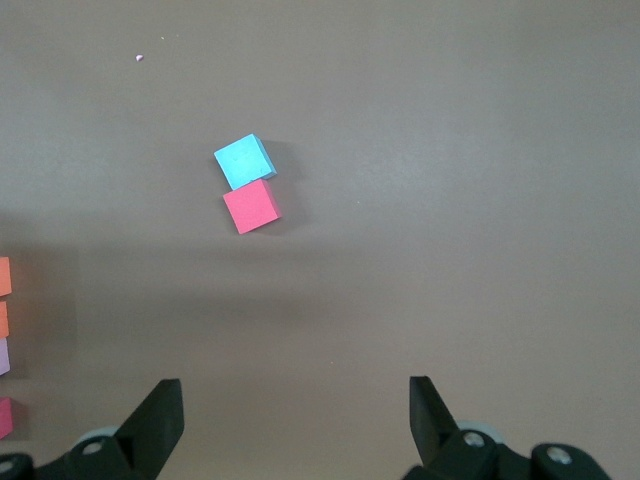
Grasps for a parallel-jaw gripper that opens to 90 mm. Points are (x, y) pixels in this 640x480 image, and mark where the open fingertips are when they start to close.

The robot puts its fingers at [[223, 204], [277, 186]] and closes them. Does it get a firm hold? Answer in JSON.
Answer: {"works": true}

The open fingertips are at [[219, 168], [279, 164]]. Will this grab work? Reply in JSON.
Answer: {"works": true}

